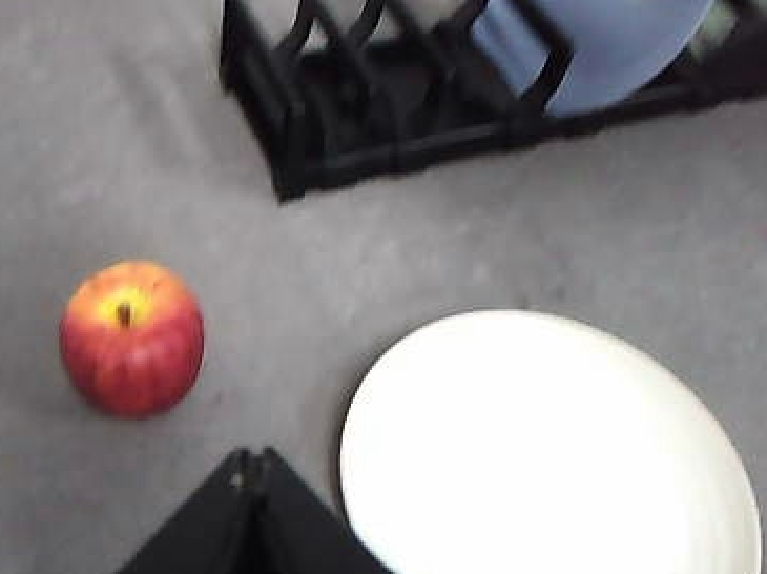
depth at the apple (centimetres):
45
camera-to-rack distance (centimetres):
61
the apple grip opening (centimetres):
7
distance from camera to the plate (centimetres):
48
